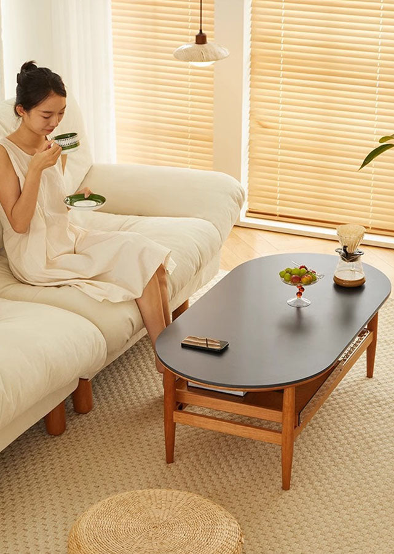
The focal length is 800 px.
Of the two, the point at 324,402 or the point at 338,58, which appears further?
the point at 338,58

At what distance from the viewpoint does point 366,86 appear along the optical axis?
4.32 metres

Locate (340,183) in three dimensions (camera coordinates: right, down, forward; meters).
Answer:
(0.82, -0.53, 4.55)

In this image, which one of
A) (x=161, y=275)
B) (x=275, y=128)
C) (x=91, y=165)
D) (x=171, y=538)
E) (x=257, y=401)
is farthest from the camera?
(x=275, y=128)

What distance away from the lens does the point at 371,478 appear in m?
2.53

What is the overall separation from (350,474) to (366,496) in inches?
4.9

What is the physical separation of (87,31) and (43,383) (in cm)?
276

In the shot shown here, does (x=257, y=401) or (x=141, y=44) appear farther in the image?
(x=141, y=44)

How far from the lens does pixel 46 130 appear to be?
2879 millimetres

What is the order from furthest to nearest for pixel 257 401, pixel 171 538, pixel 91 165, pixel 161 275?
pixel 91 165 → pixel 161 275 → pixel 257 401 → pixel 171 538

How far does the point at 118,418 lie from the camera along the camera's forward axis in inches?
113

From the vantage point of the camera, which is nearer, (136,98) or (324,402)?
(324,402)

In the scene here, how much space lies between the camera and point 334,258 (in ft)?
10.6

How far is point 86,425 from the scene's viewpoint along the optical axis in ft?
9.29

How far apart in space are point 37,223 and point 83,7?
2066 mm

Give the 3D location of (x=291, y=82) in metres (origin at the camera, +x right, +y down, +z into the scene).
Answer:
(0.53, -1.09, 4.49)

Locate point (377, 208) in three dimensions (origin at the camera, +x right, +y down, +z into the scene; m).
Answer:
(1.02, -0.39, 4.52)

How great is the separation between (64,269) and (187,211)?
84 centimetres

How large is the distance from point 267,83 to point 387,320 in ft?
5.47

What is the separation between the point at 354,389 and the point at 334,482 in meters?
0.61

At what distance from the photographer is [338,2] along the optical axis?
421cm

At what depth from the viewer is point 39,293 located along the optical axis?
2.86 metres

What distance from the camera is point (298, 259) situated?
3.23 metres
